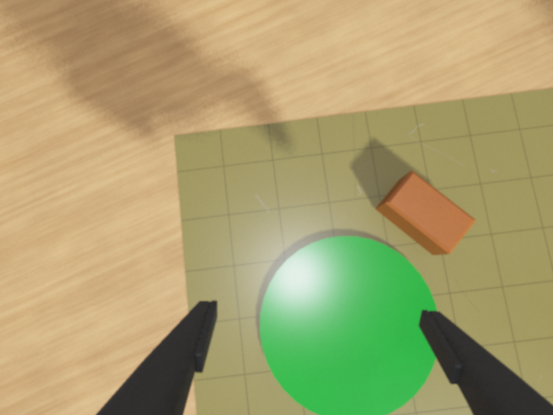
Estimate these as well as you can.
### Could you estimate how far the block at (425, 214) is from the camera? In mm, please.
It's 184 millimeters away.

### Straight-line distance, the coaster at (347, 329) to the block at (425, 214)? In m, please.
Best guess: 0.072 meters.

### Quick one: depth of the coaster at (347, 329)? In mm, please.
Roughly 195 millimeters from the viewpoint.

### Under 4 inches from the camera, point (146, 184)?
no

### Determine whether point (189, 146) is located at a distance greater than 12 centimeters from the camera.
yes

